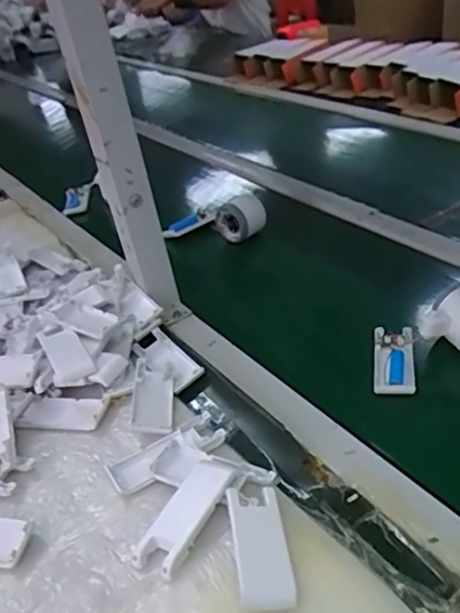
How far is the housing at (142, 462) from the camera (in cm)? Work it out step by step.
Endpoints: (116, 490), (224, 430)
Real size: about 11.1 cm
Apparent size = sqrt((224 - 116)^2 + (490 - 430)^2) = 124 px
Focal length: about 590 px
Distance = focal length * real size / apparent size = 590 * 11.1 / 124 = 52.8 cm
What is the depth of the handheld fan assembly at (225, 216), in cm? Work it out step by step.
Endpoints: (164, 238), (261, 202)
Real size: about 15.7 cm
Apparent size = sqrt((261 - 164)^2 + (238 - 202)^2) = 103 px
Distance = focal length * real size / apparent size = 590 * 15.7 / 103 = 89.9 cm
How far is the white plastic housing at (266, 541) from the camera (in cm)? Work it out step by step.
Endpoints: (263, 487), (280, 611)
Real size: about 9.2 cm
Apparent size = sqrt((280 - 263)^2 + (611 - 487)^2) = 125 px
Distance = focal length * real size / apparent size = 590 * 9.2 / 125 = 43.4 cm
